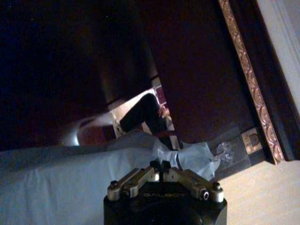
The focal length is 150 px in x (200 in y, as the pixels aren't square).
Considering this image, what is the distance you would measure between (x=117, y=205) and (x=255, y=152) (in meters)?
0.237

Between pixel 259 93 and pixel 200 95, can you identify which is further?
pixel 200 95

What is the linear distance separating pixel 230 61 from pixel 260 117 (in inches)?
4.40

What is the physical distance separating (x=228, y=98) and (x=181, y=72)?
107mm

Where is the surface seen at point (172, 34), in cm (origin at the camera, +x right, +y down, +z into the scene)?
(5.0, -14.7, 37.4)

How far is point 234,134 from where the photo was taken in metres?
0.288

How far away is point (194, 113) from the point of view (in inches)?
12.54

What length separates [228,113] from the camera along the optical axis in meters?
0.302

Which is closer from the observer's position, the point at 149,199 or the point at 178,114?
the point at 149,199

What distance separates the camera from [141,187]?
140 millimetres

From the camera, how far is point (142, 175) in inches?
5.86

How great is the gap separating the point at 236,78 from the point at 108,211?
30.6 centimetres

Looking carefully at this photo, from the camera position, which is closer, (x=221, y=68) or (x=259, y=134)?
(x=259, y=134)

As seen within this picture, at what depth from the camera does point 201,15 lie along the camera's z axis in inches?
14.06

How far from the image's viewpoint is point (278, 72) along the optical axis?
23.0cm

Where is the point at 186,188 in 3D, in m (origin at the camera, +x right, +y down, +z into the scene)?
(0.032, 0.050, 0.139)

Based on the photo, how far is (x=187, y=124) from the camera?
12.58 inches
